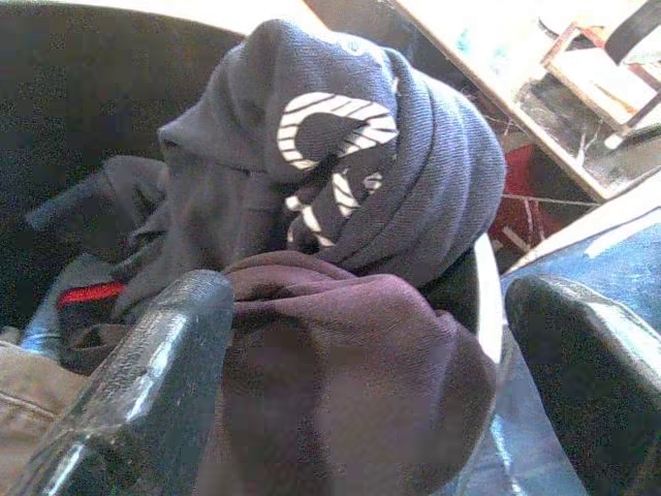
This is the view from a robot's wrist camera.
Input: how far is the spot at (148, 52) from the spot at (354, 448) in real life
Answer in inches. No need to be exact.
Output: Estimated: 9in.
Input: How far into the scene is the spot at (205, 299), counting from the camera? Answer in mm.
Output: The spot at (205, 299) sits about 81mm away.
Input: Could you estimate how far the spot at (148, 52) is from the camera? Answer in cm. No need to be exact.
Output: The depth is 23cm.
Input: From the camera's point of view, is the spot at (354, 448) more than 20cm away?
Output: No
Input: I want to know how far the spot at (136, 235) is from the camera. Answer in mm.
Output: Roughly 287mm from the viewpoint.
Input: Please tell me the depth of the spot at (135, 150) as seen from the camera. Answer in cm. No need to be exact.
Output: 29cm, roughly.
